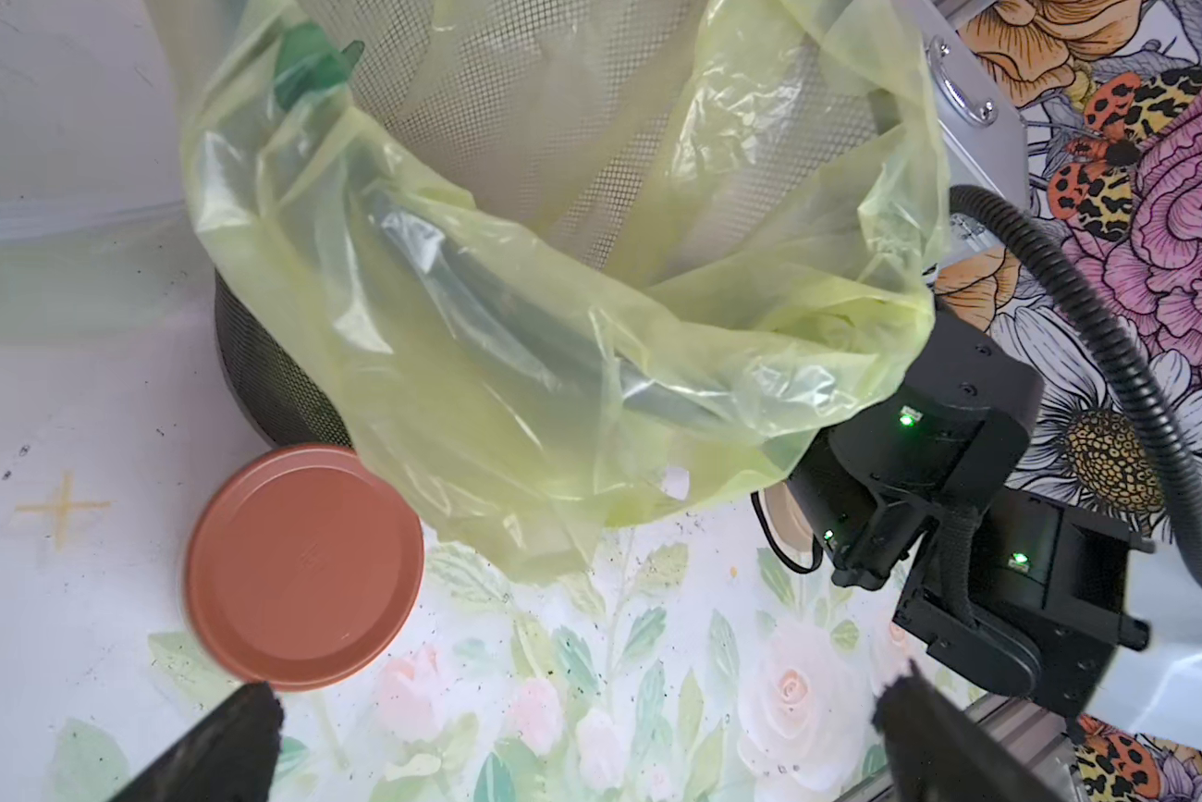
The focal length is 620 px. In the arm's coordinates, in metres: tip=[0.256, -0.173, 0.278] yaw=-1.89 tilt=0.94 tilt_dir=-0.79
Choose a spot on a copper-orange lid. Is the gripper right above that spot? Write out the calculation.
Copper-orange lid: at (304, 563)
Where the gripper would land: (357, 653)
Offset right in the picture ≈ -0.021 m
Offset up in the picture ≈ 0.028 m
Picture right, in the arm's axes = (cos(yaw), sin(yaw)) = (cos(-1.89), sin(-1.89)) = (-0.314, -0.949)
Picture up, in the arm's axes = (-sin(yaw), cos(yaw)) = (0.949, -0.314)
Move = offset right × picture right + offset up × picture up = -0.021 × (-0.314, -0.949) + 0.028 × (0.949, -0.314) = (0.033, 0.011) m
New position = tip + move = (0.256, -0.173) + (0.033, 0.011) = (0.289, -0.162) m
Distance to move = √(0.033² + 0.011²) = 0.035 m
Lined up (within 0.02 m)? 0.035 ≥ 0.02, so no
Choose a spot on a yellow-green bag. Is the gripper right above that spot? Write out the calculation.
Yellow-green bag: at (557, 140)
Where the gripper would land: (357, 653)
Offset right in the picture ≈ 0.077 m
Offset up in the picture ≈ 0.237 m
Picture right, in the arm's axes = (cos(yaw), sin(yaw)) = (cos(-1.89), sin(-1.89)) = (-0.314, -0.949)
Picture up, in the arm's axes = (-sin(yaw), cos(yaw)) = (0.949, -0.314)
Move = offset right × picture right + offset up × picture up = 0.077 × (-0.314, -0.949) + 0.237 × (0.949, -0.314) = (0.201, -0.147) m
New position = tip + move = (0.256, -0.173) + (0.201, -0.147) = (0.457, -0.320) m
Distance to move = √(0.201² + (-0.147)²) = 0.249 m
Lined up (within 0.02 m)? 0.249 ≥ 0.02, so no
